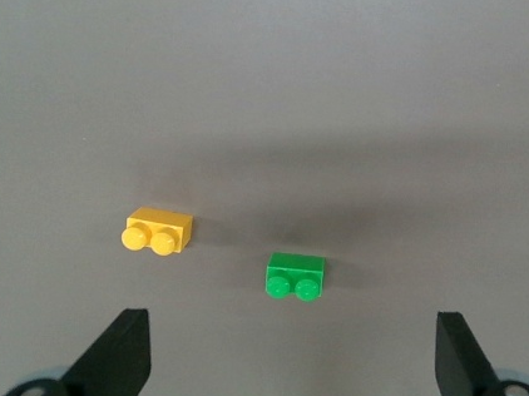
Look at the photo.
[request] If a robot asked for the item further right, in the camera's view, chose wrongly, which did it take, the yellow block seen at (159, 229) or the green brick seen at (292, 273)?
[reply] the yellow block
[request] If you stood beside the camera facing the same way as the lens, which side is the yellow block seen at (159, 229) on, right or left?
[reply] left
